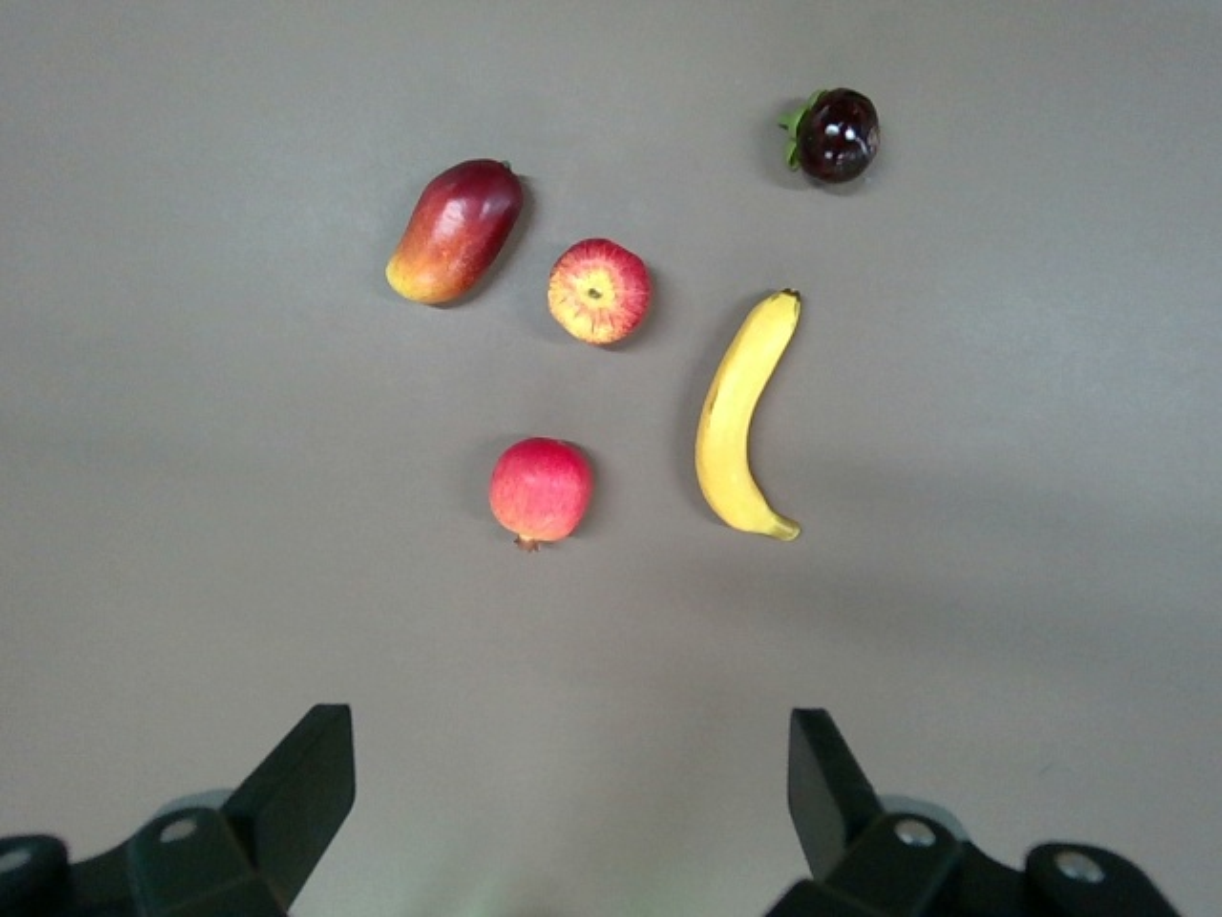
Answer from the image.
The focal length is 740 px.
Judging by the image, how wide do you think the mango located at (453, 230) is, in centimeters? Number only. 6.7
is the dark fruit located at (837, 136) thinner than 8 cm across yes
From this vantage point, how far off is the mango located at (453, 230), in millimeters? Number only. 526
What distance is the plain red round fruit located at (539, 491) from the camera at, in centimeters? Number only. 53.9
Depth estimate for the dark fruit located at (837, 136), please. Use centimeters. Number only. 50.0
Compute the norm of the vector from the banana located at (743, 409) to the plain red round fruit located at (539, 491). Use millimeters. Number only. 163
